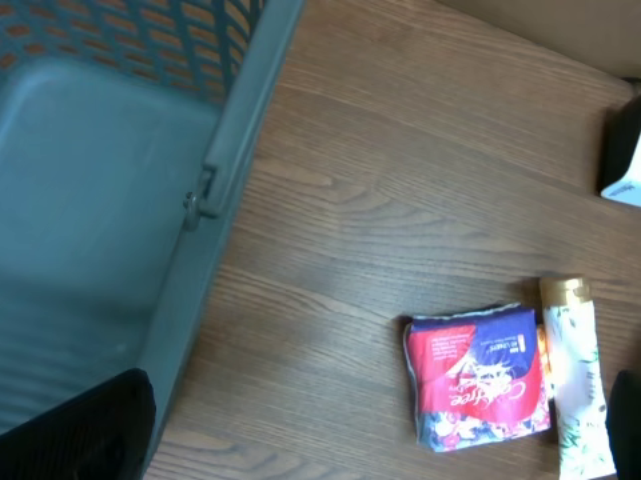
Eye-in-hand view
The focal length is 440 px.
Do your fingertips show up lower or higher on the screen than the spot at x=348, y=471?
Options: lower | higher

higher

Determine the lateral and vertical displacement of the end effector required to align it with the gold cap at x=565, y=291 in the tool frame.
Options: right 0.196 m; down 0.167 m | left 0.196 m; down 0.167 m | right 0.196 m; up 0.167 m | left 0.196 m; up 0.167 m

right 0.196 m; down 0.167 m

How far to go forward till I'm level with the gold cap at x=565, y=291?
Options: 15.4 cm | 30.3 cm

30.3 cm

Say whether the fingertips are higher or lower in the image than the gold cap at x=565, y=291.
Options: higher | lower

lower

